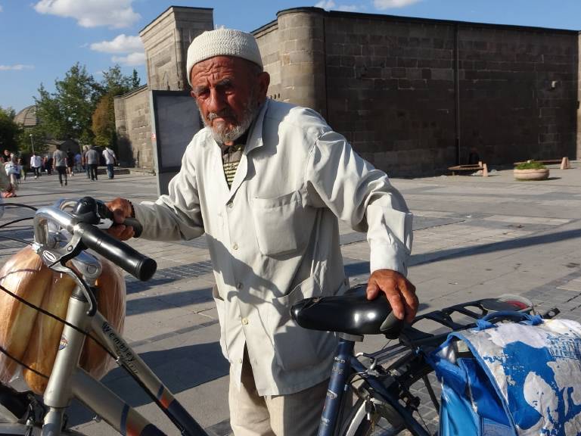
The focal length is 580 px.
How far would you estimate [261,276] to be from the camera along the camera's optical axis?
1964 mm

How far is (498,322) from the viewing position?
1.72m

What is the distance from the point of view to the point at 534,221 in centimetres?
935

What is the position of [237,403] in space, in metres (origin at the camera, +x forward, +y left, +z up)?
(2.17, 0.20, -0.70)

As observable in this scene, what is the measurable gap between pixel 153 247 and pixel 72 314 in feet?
23.8

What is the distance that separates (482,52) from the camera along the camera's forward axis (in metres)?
22.9

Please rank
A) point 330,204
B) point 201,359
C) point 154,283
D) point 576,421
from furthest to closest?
point 154,283, point 201,359, point 330,204, point 576,421

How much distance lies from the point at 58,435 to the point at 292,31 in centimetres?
1808

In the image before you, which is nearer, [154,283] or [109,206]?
[109,206]

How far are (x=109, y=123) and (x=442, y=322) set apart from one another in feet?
185

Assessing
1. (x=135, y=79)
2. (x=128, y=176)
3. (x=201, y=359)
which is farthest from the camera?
(x=135, y=79)

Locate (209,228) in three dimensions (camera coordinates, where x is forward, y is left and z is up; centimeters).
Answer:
(214, 30, -4)

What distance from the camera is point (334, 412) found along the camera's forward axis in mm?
1707

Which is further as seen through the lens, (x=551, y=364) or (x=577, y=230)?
(x=577, y=230)

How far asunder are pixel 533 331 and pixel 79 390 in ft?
4.01

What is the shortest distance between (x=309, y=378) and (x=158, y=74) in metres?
26.1

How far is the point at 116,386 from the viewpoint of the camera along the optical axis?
368cm

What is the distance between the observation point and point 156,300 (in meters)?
5.64

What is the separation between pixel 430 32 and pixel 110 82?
176 feet

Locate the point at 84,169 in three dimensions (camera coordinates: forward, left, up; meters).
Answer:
(42.67, 15.32, 3.63)

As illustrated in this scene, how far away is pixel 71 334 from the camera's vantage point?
1524mm

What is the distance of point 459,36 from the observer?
22244mm

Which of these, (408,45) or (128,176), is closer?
(408,45)
